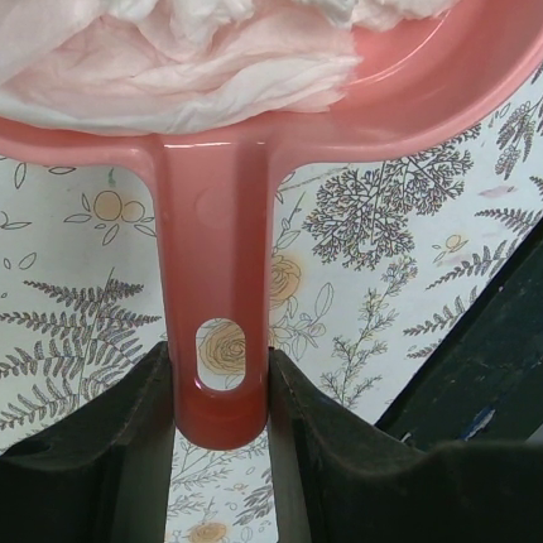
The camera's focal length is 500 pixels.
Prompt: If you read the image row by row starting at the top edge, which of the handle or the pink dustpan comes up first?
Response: The pink dustpan

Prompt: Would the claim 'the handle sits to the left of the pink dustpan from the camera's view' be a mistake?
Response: No

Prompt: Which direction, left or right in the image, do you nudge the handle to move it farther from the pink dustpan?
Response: Left

